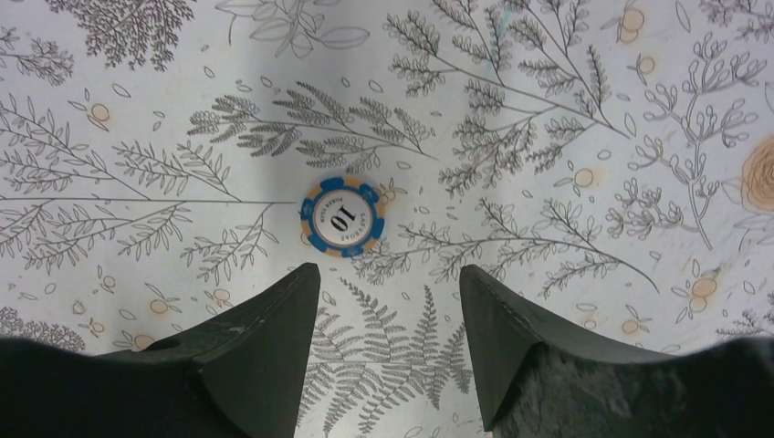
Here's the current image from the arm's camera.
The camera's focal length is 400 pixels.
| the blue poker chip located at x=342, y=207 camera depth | 18.6 cm |
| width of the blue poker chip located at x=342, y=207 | 3.9 cm |
